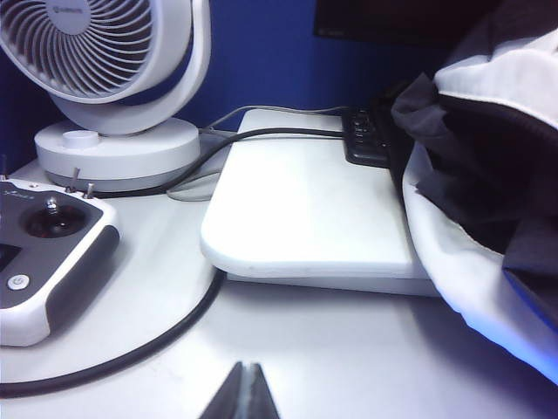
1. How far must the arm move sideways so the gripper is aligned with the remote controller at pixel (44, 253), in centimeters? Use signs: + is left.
17.1
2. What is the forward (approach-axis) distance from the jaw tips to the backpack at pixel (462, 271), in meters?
0.147
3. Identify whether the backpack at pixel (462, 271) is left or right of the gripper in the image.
right
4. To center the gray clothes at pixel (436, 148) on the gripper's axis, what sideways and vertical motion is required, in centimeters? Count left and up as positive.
(-12.4, -2.9)
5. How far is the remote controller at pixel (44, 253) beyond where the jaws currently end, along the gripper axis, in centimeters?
17.4
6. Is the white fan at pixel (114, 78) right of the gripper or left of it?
left
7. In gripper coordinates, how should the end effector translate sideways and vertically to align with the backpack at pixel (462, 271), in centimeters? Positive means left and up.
(-12.4, -8.4)
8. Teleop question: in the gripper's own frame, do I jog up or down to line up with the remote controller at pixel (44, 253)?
down
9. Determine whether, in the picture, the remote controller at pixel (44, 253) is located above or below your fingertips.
Above.
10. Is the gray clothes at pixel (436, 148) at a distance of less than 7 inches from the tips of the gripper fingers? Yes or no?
No.
